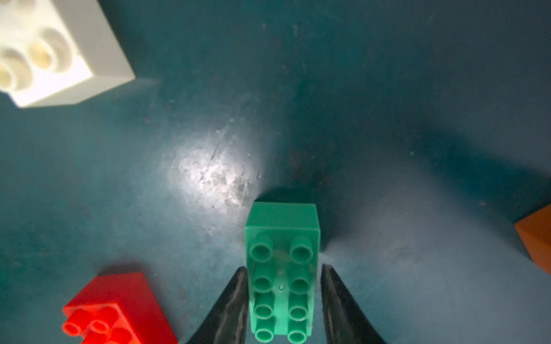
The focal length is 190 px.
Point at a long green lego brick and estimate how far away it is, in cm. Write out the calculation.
Pixel: (282, 228)
Edges: (248, 271), (316, 274)
Span in the image = √((316 - 248)² + (274 - 271)²) = 68 px
Real span ≈ 3.0 cm
Distance = focal length · real span / span in the image = 190 · 3.0 / 68 = 8.4 cm
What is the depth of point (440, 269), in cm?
11.1
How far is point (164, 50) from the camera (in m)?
0.082
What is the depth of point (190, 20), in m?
0.078
